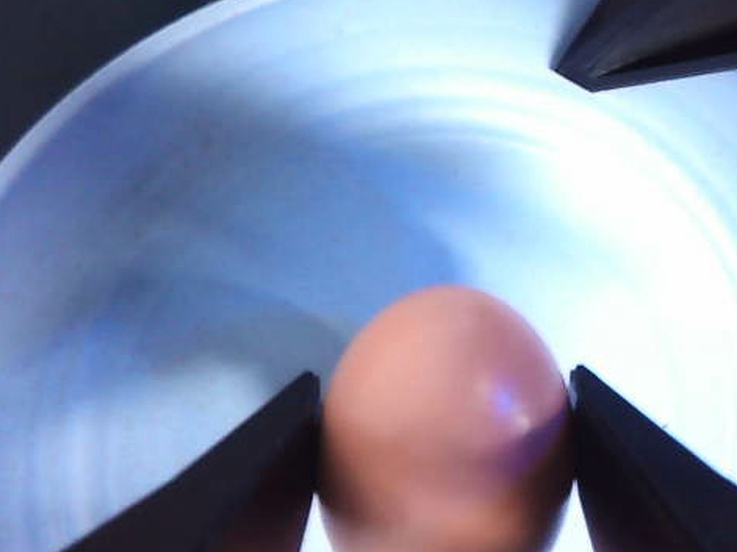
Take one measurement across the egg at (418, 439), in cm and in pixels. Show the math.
True size ≈ 3.8 cm
Endpoints: (321, 439), (570, 439)
Apparent size = 570 − 321 = 249 px
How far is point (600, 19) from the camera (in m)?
0.127
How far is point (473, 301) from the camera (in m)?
0.112
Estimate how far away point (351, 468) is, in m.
0.102
